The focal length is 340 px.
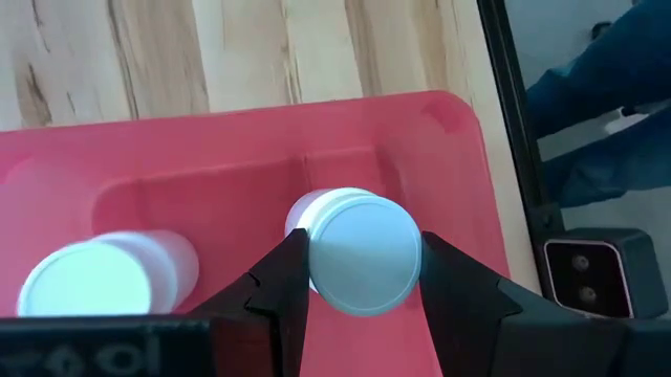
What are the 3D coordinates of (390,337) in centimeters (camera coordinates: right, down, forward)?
(3.0, 8.4, 19.4)

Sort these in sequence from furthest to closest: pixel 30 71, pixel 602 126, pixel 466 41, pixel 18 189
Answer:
pixel 602 126 → pixel 466 41 → pixel 30 71 → pixel 18 189

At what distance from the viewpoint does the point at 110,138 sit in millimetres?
118

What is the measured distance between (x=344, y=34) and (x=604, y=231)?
0.608 ft

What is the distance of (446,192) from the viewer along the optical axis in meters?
0.162

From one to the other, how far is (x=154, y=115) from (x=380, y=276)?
0.149 metres

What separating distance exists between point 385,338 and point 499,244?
3.62 inches

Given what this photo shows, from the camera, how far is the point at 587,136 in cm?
124.2

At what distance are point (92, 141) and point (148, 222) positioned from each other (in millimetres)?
65

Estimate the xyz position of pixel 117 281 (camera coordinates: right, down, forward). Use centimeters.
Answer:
(-6.7, 2.7, 10.3)

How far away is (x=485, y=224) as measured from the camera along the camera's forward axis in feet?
0.469

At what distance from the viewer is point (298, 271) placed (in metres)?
0.081

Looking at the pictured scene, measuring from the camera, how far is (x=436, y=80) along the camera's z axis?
21.7 centimetres

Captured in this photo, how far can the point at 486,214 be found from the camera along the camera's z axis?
142 millimetres

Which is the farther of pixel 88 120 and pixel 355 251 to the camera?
pixel 88 120

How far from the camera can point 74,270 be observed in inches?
4.00

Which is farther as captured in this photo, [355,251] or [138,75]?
[138,75]

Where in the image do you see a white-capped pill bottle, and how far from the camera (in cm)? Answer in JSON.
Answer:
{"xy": [364, 254], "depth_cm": 9.7}
